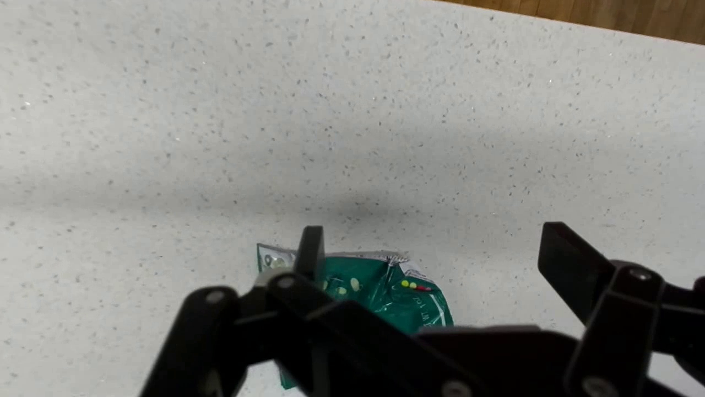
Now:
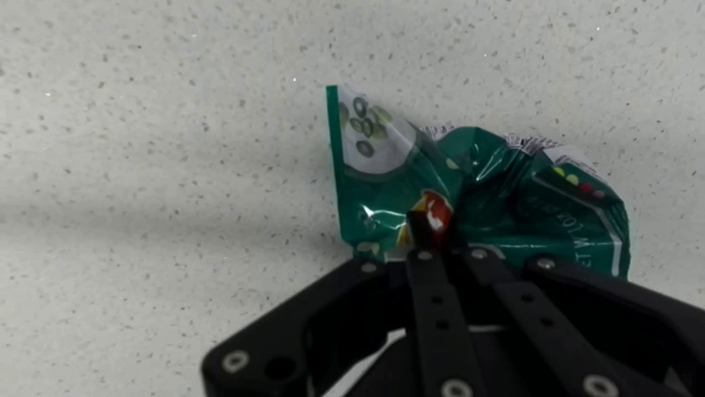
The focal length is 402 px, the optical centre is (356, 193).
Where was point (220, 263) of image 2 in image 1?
hidden
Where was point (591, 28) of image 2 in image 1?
[430, 211]
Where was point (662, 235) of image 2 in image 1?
[506, 315]
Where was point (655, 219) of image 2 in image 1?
[499, 306]
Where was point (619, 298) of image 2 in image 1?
on the gripper
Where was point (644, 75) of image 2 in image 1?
[468, 230]
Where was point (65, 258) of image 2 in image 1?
[112, 380]
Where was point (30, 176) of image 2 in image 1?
[92, 335]
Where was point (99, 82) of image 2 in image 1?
[137, 278]
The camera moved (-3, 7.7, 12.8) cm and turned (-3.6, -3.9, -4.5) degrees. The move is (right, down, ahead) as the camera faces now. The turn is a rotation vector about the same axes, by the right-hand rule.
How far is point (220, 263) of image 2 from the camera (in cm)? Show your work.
Same point in image 1: hidden, so can't triangulate
Depth ~ 21.6 cm
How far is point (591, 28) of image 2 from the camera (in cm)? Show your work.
Same point in image 1: (430, 211)
Lens distortion: small
Without the rotation = (430, 211) rotated by (3.6, 3.9, 4.5) degrees = (458, 193)
Disparity in y = 193 - 28 = 165 px
Pixels from centre = 193 - 193 = 0 px
Depth = (focal length * move down - pixels from centre * move ahead) / disparity = (402 * 7.7 - 0 * 12.8) / 165 = (3095.4 - 0) / 165 = 3095.4 / 165 = 18.8 cm
